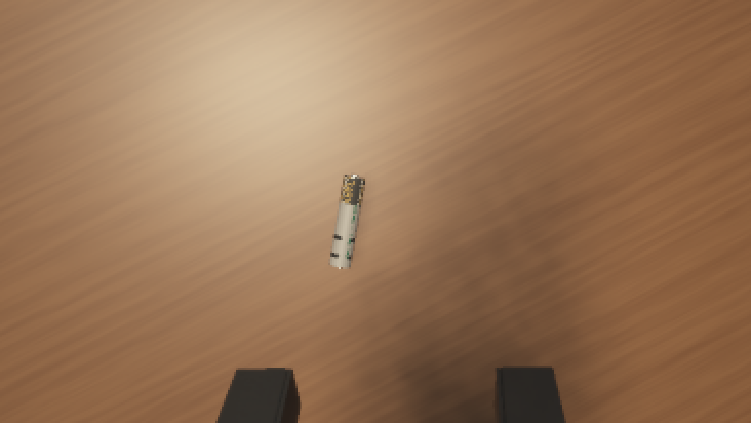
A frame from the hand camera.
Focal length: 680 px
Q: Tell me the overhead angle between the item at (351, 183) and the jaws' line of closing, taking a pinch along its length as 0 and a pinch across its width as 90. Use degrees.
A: 79 deg
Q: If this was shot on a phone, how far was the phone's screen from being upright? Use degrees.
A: 84 deg
